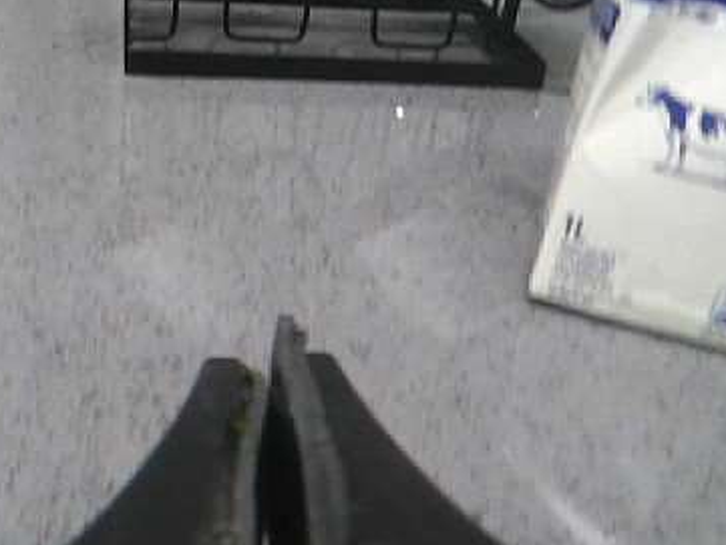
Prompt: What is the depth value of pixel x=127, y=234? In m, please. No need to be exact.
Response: 0.36

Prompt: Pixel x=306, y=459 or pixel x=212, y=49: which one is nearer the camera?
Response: pixel x=306, y=459

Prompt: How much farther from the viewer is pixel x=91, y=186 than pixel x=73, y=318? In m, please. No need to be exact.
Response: 0.07

